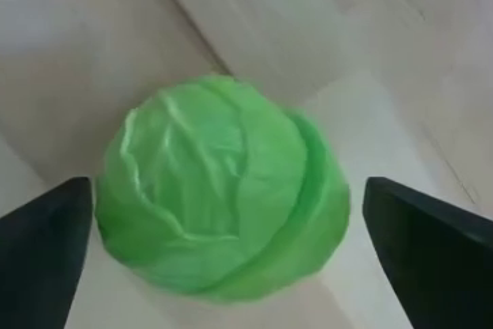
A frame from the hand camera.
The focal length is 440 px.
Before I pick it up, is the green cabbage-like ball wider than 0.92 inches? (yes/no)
yes

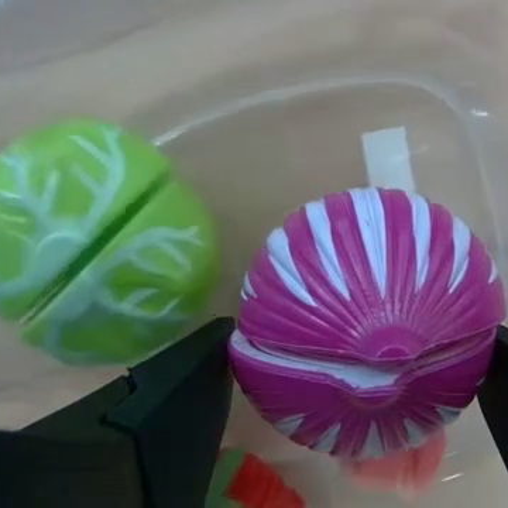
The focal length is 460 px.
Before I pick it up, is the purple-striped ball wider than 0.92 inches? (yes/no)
yes

